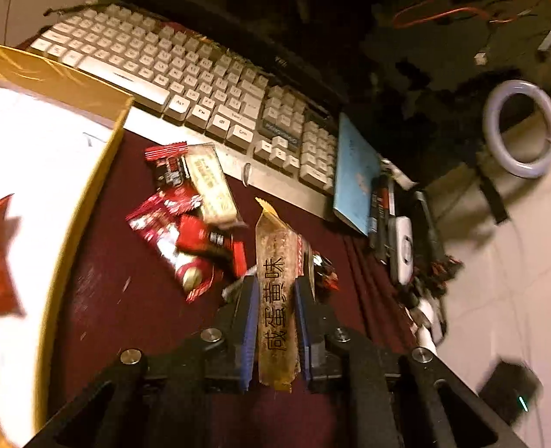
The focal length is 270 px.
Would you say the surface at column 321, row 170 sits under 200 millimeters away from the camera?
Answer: no
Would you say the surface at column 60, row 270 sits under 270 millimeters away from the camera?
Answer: yes
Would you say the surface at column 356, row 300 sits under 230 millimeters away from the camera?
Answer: no
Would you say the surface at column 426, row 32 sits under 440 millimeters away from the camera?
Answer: yes
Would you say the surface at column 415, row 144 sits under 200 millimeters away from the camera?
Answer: no
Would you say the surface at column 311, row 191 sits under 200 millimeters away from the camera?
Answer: no
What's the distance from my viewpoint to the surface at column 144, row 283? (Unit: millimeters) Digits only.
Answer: 169
